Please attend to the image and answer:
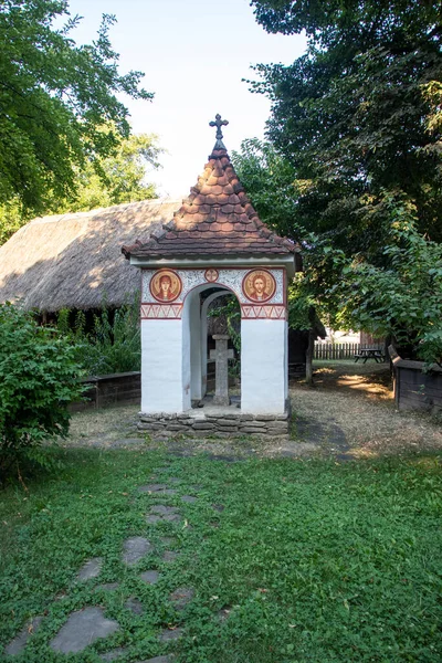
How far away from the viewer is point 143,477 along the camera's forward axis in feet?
17.9

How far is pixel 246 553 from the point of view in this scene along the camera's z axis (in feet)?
11.7

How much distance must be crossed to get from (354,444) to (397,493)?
8.29 feet

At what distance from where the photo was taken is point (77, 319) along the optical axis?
1394 centimetres

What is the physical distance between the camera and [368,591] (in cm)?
306

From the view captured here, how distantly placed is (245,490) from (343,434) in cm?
352

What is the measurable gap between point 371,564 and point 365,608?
20.9 inches

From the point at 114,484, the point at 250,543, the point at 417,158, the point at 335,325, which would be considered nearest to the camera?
the point at 250,543

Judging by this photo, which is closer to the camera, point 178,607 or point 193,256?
point 178,607

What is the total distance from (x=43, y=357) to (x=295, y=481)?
9.79 feet

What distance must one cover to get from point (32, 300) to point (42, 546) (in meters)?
13.4

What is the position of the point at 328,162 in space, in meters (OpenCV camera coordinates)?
(2.46, -3.85, 11.30)

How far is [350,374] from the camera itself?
1880 centimetres

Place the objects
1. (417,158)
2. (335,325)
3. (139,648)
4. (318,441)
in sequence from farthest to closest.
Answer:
1. (335,325)
2. (417,158)
3. (318,441)
4. (139,648)

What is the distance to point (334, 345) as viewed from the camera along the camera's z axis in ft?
94.6

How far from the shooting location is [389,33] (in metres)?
12.1

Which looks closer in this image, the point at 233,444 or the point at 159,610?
the point at 159,610

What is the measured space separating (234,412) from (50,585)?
16.5ft

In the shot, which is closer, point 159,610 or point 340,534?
point 159,610

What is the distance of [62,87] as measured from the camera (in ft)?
31.8

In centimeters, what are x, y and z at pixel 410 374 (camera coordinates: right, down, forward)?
(403, 90, 1051)

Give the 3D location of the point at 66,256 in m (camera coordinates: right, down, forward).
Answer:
(-5.36, -2.59, 17.20)

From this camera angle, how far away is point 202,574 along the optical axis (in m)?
3.29
